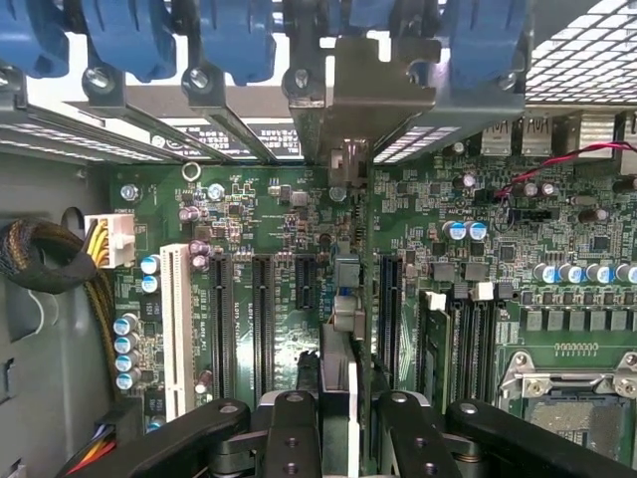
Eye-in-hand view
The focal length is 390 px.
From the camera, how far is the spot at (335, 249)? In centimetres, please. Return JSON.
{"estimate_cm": 18.9}
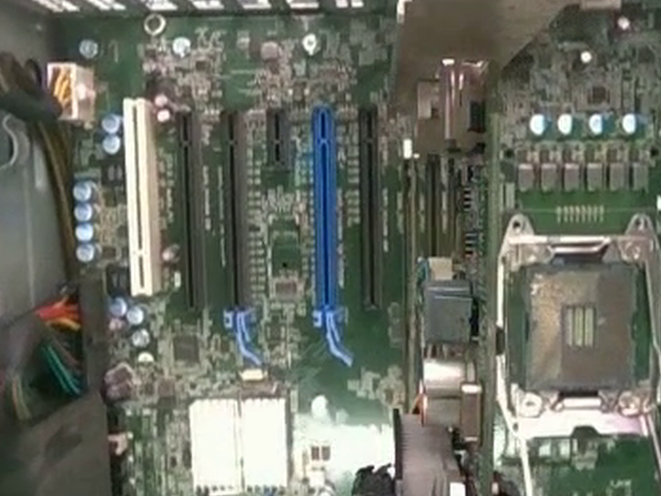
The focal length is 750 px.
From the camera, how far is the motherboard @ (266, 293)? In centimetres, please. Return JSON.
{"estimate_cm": 34.7}
